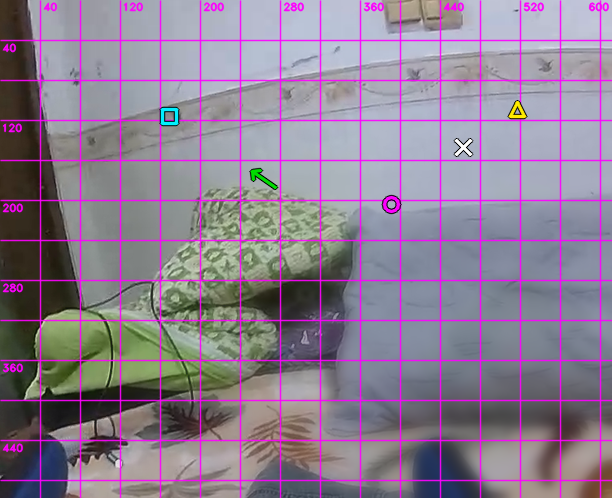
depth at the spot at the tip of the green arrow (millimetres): 1234
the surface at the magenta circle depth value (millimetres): 1150
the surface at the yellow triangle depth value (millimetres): 1018
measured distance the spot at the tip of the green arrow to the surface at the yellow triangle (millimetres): 653
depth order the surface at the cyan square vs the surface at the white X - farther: surface at the cyan square
